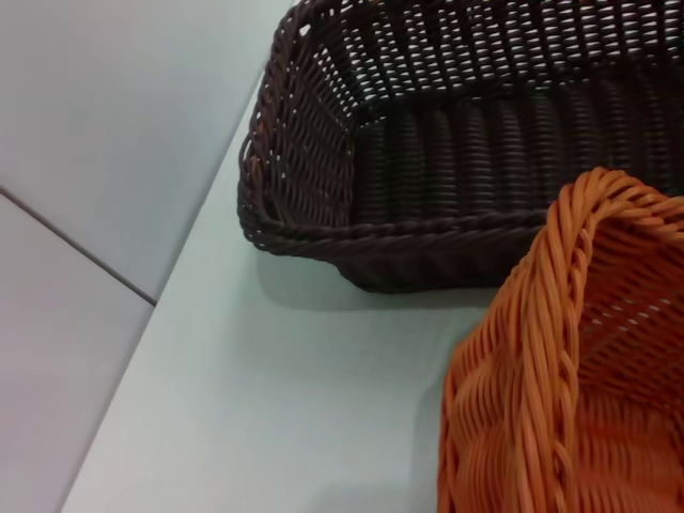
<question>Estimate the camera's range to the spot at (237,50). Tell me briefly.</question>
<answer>55.4 cm, roughly.</answer>
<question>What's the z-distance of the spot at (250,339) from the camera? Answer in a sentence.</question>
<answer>It's about 43.5 cm away.</answer>
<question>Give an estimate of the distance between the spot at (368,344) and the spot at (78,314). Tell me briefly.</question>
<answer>Straight line: 18.8 cm.</answer>
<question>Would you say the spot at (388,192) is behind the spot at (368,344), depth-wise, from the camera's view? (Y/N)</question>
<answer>Y</answer>
